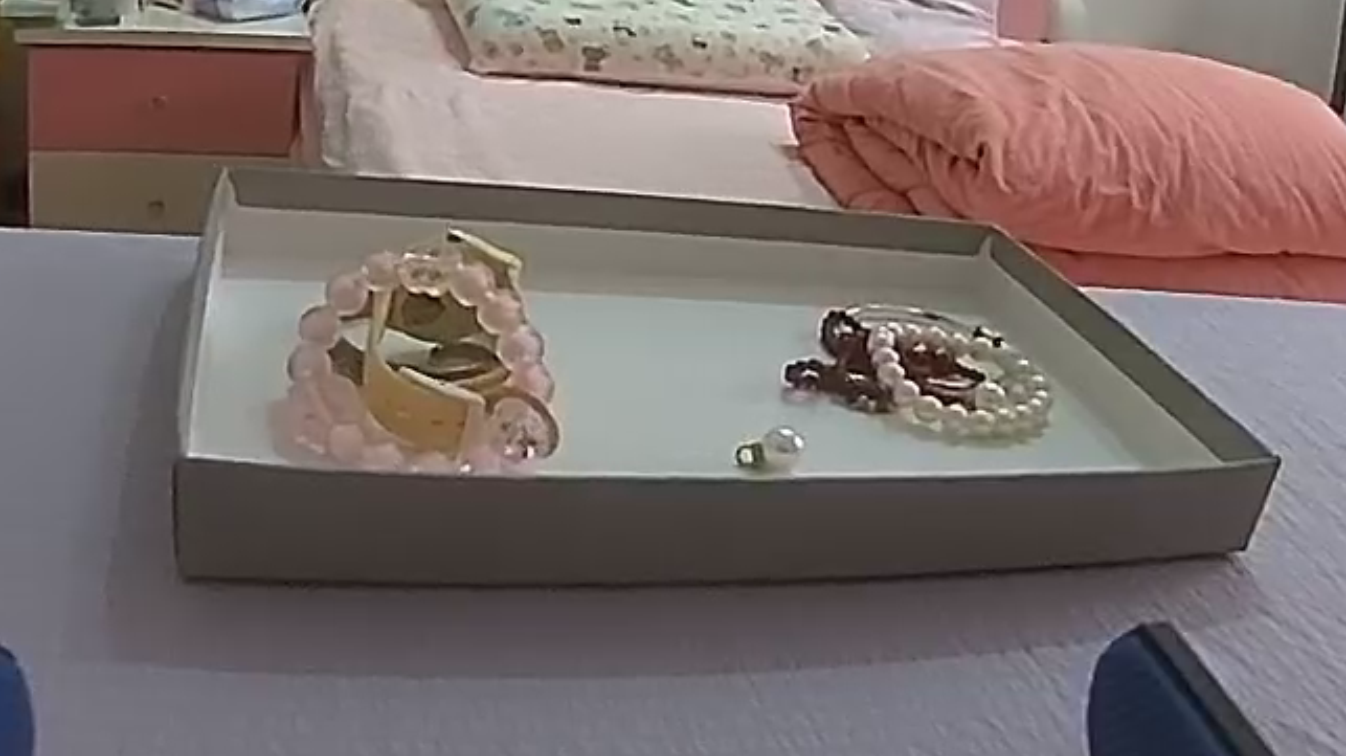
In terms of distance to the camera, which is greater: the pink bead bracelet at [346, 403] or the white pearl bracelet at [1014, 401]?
the white pearl bracelet
